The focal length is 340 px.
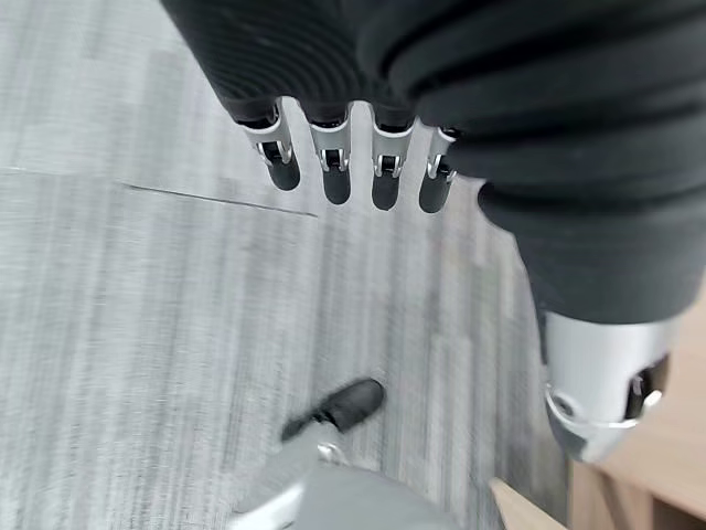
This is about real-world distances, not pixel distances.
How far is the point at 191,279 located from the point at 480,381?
557 mm

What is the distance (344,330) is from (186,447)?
0.319 meters

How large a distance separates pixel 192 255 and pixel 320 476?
1.627 feet

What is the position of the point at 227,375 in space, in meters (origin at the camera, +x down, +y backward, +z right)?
(0.156, -0.587, -0.225)

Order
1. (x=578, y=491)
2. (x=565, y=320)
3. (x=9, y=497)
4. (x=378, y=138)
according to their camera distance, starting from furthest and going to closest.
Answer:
(x=578, y=491) → (x=9, y=497) → (x=378, y=138) → (x=565, y=320)

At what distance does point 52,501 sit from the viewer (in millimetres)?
524

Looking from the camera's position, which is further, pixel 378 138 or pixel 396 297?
pixel 396 297

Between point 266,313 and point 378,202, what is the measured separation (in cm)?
45.7

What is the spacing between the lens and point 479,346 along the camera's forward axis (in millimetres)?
658

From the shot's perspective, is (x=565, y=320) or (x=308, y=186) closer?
(x=565, y=320)

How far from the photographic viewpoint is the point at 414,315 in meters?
0.649

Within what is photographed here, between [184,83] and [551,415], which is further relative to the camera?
[184,83]

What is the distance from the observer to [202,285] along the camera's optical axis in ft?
1.980

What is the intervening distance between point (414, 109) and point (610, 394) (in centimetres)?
7.0

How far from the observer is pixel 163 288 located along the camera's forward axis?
0.594 meters

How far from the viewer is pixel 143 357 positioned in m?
0.574

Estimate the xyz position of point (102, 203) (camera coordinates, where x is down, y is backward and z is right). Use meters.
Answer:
(-0.140, -0.601, -0.449)

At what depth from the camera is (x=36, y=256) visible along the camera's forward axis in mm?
574

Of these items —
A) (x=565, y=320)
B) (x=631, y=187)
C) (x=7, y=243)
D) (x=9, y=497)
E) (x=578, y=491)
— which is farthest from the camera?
(x=578, y=491)

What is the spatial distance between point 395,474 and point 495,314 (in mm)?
348

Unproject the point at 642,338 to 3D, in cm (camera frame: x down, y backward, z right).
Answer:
(1.0, -6.2, 5.1)

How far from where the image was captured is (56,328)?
1.842 ft

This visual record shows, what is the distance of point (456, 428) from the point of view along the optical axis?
62.8cm
